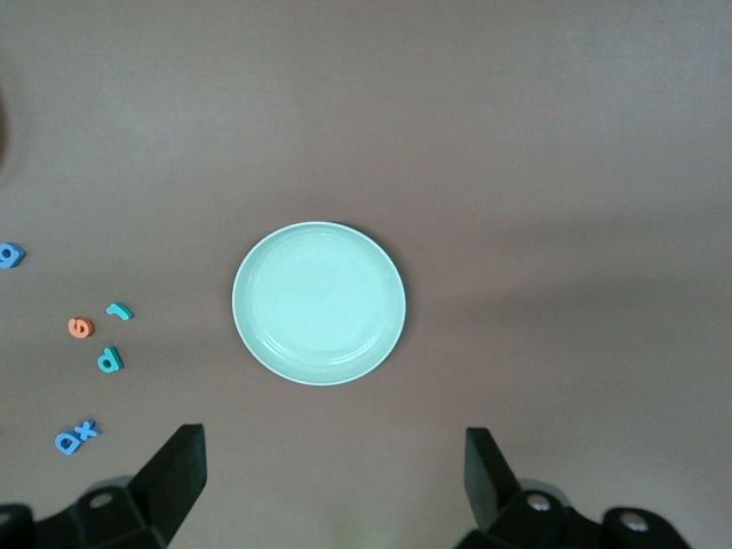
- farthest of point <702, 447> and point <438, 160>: point <702, 447>
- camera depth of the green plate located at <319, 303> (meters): 0.530
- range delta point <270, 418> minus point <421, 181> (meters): 0.088
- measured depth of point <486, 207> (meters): 0.496
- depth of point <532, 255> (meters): 0.509
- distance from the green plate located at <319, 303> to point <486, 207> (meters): 0.223
